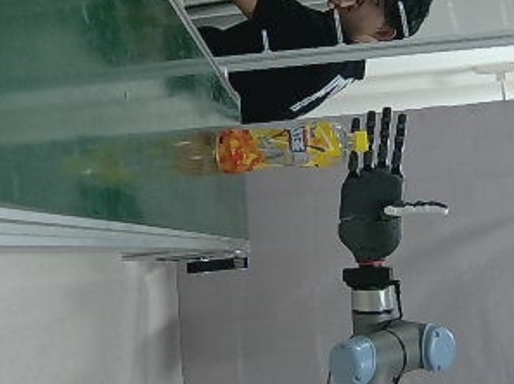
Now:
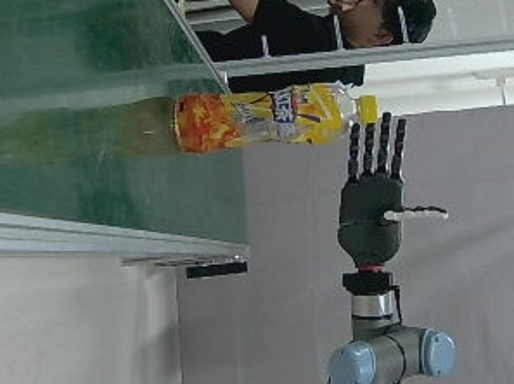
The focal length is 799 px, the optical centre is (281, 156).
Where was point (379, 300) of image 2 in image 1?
[380, 294]
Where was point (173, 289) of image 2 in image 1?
[174, 284]
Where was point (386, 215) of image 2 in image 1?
[387, 210]
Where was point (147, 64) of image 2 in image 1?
[149, 60]
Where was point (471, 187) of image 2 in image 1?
[472, 182]
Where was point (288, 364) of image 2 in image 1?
[288, 359]
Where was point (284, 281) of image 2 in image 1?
[285, 276]
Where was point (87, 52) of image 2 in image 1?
[90, 47]
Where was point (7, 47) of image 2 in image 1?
[11, 41]
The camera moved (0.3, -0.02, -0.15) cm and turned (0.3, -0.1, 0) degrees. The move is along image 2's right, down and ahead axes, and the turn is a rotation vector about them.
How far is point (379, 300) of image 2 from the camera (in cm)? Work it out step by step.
Same point in image 1: (380, 294)
Lens distortion: small
Without the rotation = (380, 294) rotated by (-0.3, 0.1, 0) degrees = (382, 298)
Disparity in x = 382 - 379 = 3 px, too small to triangulate
Estimated depth ≈ 136.3 cm
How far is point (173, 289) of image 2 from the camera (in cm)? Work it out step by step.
Same point in image 1: (174, 284)
Lens distortion: small
Without the rotation = (174, 284) rotated by (-0.3, 0.1, 0) degrees = (175, 288)
Disparity in x = 175 - 173 = 2 px, too small to triangulate
Estimated depth ≈ 174.4 cm
